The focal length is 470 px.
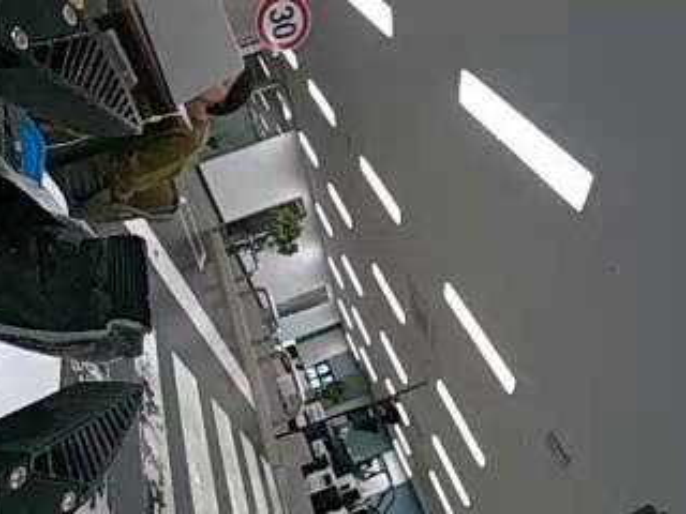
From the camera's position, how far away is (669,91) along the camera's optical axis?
193.1 cm

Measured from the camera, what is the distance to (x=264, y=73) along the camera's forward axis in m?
7.75

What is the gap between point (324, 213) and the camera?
7802 millimetres

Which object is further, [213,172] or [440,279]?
[213,172]

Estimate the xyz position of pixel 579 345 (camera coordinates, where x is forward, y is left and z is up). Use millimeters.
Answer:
(3147, -1540, -582)

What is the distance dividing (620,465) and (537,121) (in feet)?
7.65

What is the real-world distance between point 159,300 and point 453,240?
274.0 centimetres

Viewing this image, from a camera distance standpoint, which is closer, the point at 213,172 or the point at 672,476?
the point at 672,476

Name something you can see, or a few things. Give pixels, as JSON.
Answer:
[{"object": "packet", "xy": [41, 288]}]

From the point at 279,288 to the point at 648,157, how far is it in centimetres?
644.2

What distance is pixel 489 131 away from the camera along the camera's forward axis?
3.26 meters

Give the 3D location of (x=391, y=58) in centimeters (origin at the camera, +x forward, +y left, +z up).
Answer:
(430.7, -43.8, 182.7)

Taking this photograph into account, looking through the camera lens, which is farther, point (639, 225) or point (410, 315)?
point (410, 315)

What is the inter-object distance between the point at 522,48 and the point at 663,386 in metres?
1.98

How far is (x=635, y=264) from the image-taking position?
7.959 ft

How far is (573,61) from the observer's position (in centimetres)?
234.3

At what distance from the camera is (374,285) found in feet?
24.66

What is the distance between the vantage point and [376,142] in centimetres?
544.1
